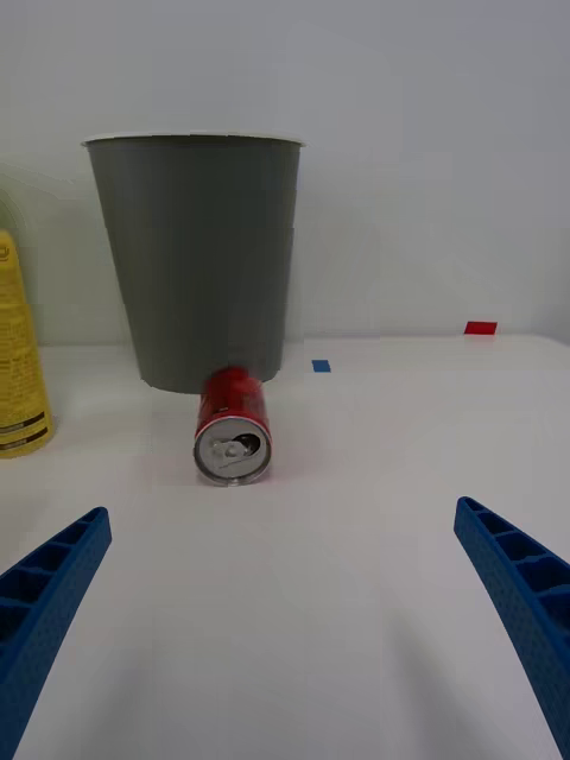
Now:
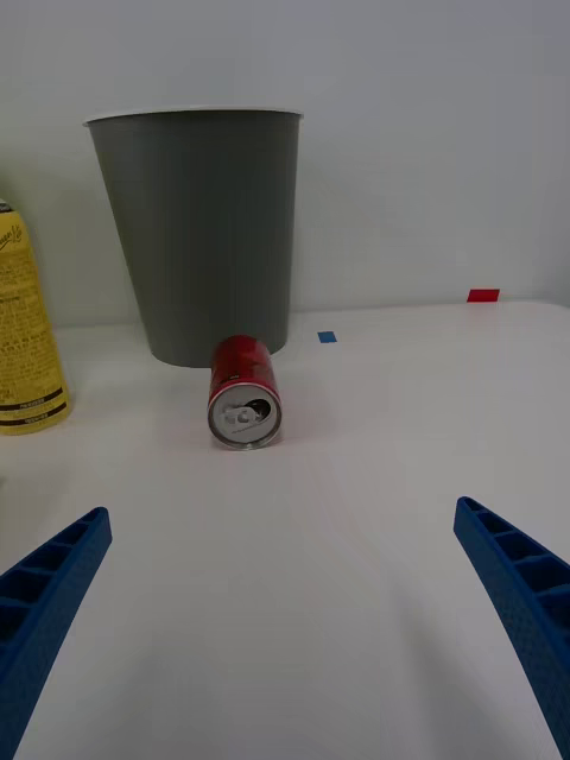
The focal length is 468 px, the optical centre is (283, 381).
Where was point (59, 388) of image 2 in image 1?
[41, 413]
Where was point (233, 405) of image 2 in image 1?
[221, 439]
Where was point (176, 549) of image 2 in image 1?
[152, 596]
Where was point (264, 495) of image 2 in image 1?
[250, 538]
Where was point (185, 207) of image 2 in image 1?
[181, 231]
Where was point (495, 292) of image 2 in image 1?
[493, 325]
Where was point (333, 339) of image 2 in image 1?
[327, 368]
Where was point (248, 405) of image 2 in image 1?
[237, 439]
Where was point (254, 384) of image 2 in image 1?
[244, 417]
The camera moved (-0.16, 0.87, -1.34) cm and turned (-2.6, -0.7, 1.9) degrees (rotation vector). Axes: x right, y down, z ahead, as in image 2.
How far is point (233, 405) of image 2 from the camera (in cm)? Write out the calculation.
Same point in image 1: (221, 439)
Lens distortion: small
With the camera's turn undone = (221, 439) rotated by (2.6, 0.7, -1.9) degrees = (229, 419)
Disparity in y = 419 − 405 = 14 px
Pixels from centre = 419 − 381 = 38 px
Depth = (focal length × move down − pixels from centre × move ahead) / disparity = (468 × 0.87 − 38 × (-1.34)) / 14 = (407.16 − (-50.92)) / 14 = 458.08 / 14 = 32.7 cm
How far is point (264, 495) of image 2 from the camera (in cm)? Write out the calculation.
Same point in image 1: (250, 538)
Lens distortion: small
With the camera's turn undone = (250, 538) rotated by (2.6, 0.7, -1.9) degrees = (261, 516)
Disparity in y = 516 − 495 = 21 px
Pixels from centre = 516 − 381 = 135 px
Depth = (focal length × move down − pixels from centre × move ahead) / disparity = (468 × 0.87 − 135 × (-1.34)) / 21 = (407.16 − (-180.9)) / 21 = 588.06 / 21 = 28.0 cm
